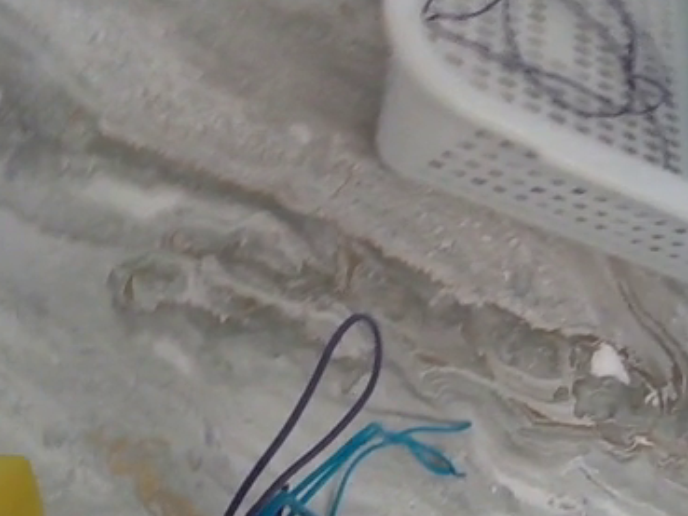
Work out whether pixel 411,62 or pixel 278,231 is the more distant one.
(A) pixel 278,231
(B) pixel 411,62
A
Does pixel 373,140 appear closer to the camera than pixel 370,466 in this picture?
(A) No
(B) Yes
A
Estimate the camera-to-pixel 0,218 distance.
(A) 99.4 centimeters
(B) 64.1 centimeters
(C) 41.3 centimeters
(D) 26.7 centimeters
D
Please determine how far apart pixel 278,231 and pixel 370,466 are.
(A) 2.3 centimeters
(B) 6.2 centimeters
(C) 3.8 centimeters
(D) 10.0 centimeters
D
